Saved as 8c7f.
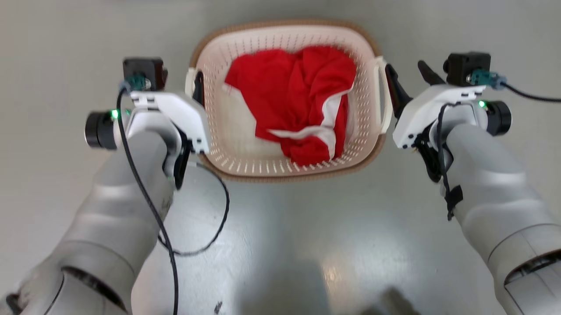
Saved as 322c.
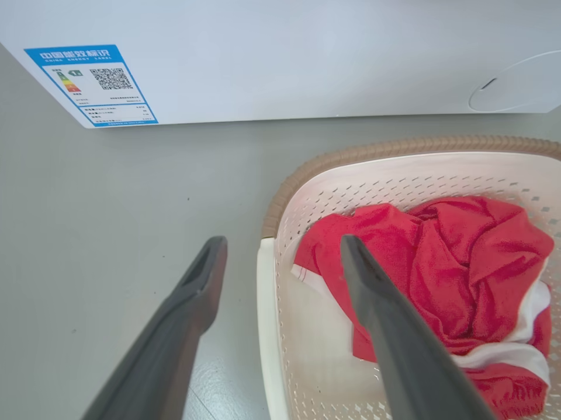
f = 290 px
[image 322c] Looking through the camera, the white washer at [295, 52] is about 0.231 meters away.
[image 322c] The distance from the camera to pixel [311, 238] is 0.311 meters.
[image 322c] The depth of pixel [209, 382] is 0.316 meters.
